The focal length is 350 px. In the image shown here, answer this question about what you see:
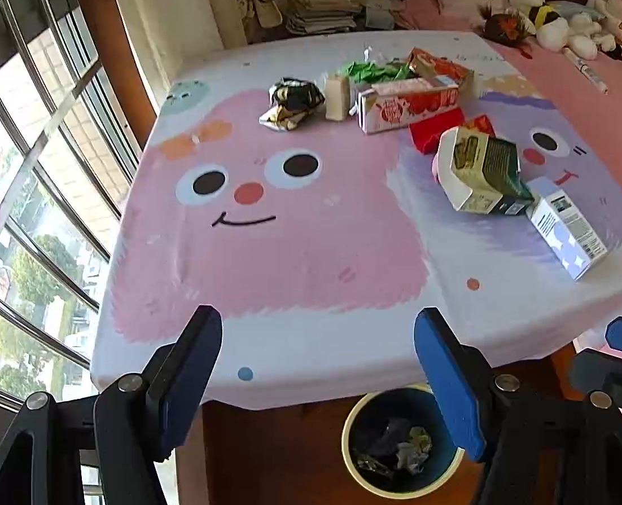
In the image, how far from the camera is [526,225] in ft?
1.063

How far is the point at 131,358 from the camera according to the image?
0.286m

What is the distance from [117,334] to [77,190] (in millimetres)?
447

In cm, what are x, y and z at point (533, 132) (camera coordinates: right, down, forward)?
(32.2, -16.9, 41.0)

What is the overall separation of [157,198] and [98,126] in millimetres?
444

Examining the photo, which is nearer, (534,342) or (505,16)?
(534,342)

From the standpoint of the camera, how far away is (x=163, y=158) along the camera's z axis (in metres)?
0.445

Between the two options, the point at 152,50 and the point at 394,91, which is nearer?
the point at 394,91

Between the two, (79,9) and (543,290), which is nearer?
(543,290)

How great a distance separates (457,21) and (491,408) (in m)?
1.342

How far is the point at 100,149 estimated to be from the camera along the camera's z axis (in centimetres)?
66.6

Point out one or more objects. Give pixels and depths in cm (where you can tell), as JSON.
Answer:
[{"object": "pink-and-red strawberry carton", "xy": [407, 106], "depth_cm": 40.6}, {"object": "counter", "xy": [280, 293], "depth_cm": 31.2}, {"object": "crumpled dark wrapper", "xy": [292, 102], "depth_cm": 41.6}, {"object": "red packet", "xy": [435, 129]}, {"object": "small beige carton", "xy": [337, 97], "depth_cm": 42.2}, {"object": "blue bin", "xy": [362, 468]}]

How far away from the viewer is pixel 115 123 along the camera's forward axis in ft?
2.392

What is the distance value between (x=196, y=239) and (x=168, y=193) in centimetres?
9.3

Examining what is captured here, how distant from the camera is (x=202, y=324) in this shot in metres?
0.101

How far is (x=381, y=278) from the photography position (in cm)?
31.0

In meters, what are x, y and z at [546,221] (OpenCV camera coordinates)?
(0.244, -0.028, 0.302)

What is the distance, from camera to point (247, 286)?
319 mm
